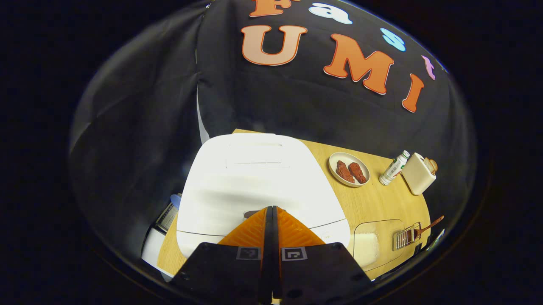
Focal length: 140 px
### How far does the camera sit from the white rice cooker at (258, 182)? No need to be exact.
218 mm

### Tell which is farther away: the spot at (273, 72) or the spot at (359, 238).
the spot at (273, 72)

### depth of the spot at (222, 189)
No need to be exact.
198 mm

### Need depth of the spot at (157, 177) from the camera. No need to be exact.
561 mm

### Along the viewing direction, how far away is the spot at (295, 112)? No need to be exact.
659 mm

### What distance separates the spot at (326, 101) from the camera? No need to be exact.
576 mm

